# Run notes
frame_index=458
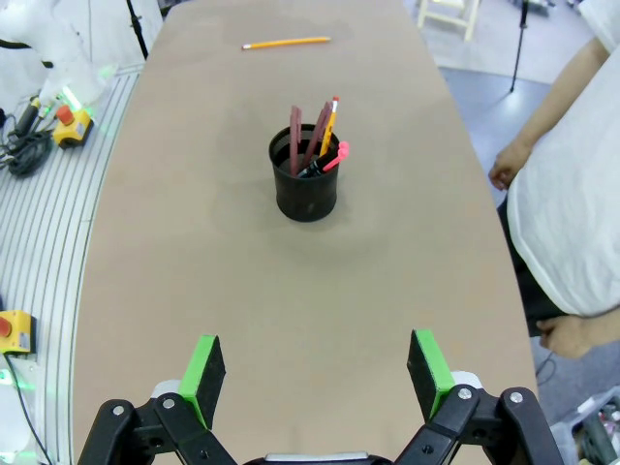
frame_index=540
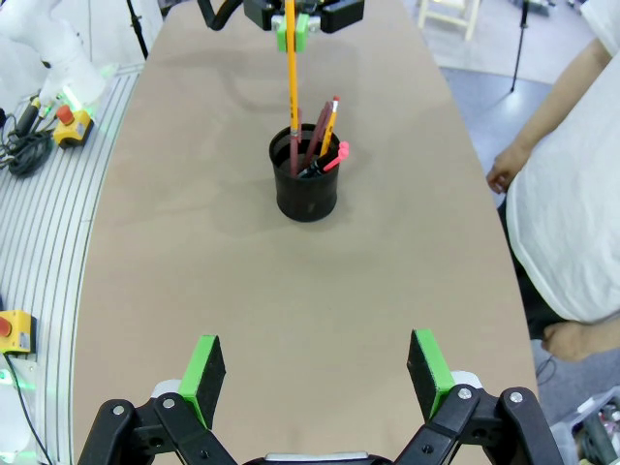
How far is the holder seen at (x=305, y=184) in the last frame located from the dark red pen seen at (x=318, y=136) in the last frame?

The direct distance between the holder seen at (x=305, y=184) in the last frame and the dark red pen seen at (x=318, y=136) in the last frame works out to 6.0 cm.

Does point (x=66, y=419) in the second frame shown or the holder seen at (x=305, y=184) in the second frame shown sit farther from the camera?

From the camera's viewpoint, the farther of point (x=66, y=419) in the second frame shown and the holder seen at (x=305, y=184) in the second frame shown is point (x=66, y=419) in the second frame shown.

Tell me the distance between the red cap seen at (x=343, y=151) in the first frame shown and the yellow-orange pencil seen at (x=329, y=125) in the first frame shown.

The distance separating the red cap seen at (x=343, y=151) in the first frame shown and the yellow-orange pencil seen at (x=329, y=125) in the first frame shown is roughly 4.1 cm.

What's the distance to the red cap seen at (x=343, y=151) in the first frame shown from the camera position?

The red cap seen at (x=343, y=151) in the first frame shown has a depth from the camera of 37.2 cm.

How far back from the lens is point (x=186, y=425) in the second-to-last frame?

Along the camera's viewing axis, point (x=186, y=425) in the second-to-last frame is 8.7 cm out.

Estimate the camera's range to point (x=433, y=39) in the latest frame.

Point (x=433, y=39) in the latest frame lies at roughly 220.7 cm from the camera.

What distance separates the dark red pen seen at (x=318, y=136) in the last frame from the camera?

The dark red pen seen at (x=318, y=136) in the last frame lies at roughly 39.9 cm from the camera.

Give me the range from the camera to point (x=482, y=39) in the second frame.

Along the camera's viewing axis, point (x=482, y=39) in the second frame is 225.1 cm out.

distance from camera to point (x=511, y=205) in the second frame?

The photo places point (x=511, y=205) in the second frame at a depth of 57.9 cm.

